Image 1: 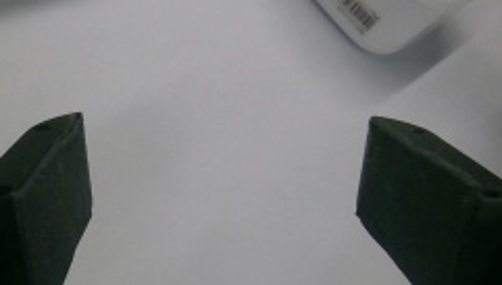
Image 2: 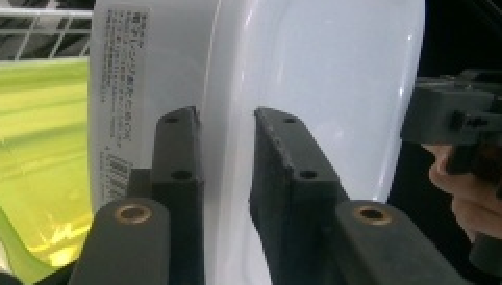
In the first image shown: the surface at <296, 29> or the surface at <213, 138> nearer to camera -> The surface at <213, 138>
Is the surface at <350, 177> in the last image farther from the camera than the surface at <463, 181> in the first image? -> Yep
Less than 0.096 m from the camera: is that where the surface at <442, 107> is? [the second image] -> Nope
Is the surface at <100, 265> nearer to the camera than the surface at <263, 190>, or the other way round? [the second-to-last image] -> The surface at <100, 265>
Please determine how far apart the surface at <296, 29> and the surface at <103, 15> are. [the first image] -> 0.127 m
